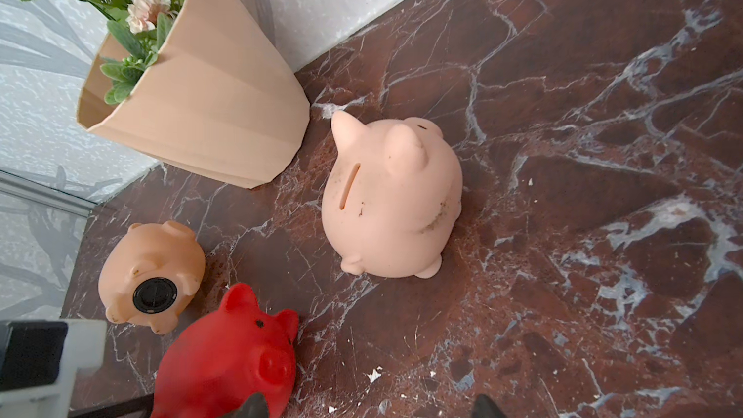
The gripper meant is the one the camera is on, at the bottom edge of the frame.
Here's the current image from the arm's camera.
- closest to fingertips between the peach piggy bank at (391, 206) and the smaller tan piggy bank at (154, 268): The peach piggy bank
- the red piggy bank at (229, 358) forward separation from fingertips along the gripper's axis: 13 centimeters
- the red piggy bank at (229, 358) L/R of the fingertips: Left
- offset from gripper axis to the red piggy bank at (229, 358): Left by 11 centimeters and down by 12 centimeters
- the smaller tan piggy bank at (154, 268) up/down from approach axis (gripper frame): Down by 13 centimeters
